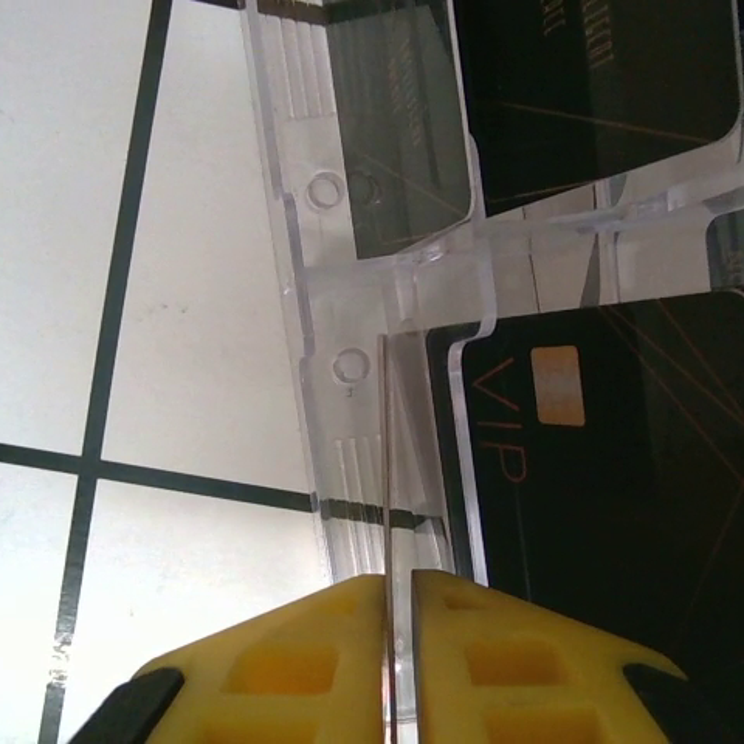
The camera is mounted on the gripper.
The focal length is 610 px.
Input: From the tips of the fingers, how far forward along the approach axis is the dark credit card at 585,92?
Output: 1.4 cm
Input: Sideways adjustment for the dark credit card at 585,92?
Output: right: 2.2 cm
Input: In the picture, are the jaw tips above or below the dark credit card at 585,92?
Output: below
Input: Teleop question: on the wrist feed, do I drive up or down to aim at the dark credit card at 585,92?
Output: up
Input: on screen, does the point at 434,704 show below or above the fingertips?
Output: below
